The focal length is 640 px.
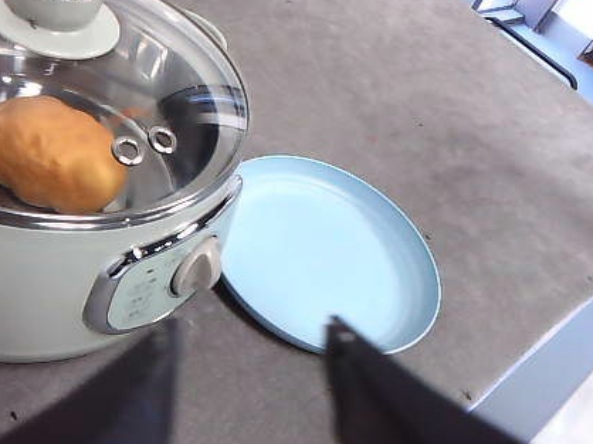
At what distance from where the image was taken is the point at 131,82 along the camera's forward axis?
0.423 m

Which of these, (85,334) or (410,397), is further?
(85,334)

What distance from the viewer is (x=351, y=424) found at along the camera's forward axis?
0.112 m

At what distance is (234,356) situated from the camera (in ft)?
1.410

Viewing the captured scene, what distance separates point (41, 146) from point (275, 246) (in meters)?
0.211

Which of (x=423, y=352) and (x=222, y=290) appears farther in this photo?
(x=423, y=352)

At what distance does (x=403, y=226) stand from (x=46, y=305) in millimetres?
336

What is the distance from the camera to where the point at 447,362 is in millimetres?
508

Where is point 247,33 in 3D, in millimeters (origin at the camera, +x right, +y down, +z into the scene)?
(-56, -215, 727)

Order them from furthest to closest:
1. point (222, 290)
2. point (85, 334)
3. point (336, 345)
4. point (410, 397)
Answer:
1. point (222, 290)
2. point (85, 334)
3. point (336, 345)
4. point (410, 397)

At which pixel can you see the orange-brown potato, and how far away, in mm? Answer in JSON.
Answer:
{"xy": [51, 156], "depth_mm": 348}

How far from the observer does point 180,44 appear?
16.77 inches

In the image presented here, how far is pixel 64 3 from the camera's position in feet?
0.995

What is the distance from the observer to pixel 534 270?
633mm

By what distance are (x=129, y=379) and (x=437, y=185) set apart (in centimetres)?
59.5

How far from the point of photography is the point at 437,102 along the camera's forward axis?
78.6cm

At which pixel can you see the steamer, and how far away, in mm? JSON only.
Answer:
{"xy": [3, 248], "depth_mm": 283}

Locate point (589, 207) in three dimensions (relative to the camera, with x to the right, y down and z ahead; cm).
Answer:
(32.9, -1.6, 75.5)

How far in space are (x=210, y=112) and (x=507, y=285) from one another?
0.339m
